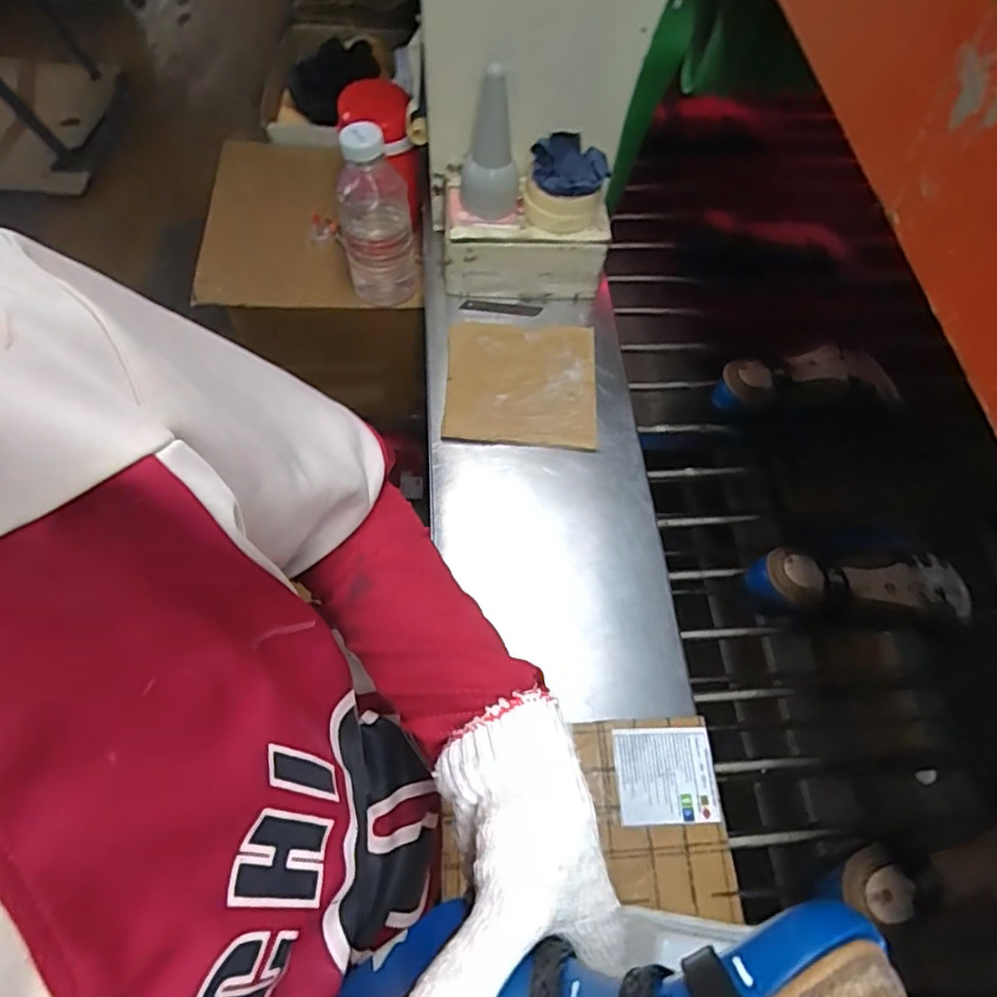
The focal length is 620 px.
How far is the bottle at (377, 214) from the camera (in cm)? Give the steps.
Edges: (359, 122), (388, 307)
True span ≈ 24.1 cm
Span in the image = sqrt((388 - 359)^2 + (307 - 122)^2) = 187 px
Depth = focal length * true span / span in the image = 620 * 24.1 / 187 = 79.9 cm
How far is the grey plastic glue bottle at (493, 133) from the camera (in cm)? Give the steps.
Edges: (492, 63), (492, 222)
True span ≈ 17.6 cm
Span in the image = 222 - 63 = 159 px
Depth = focal length * true span / span in the image = 620 * 17.6 / 159 = 68.6 cm
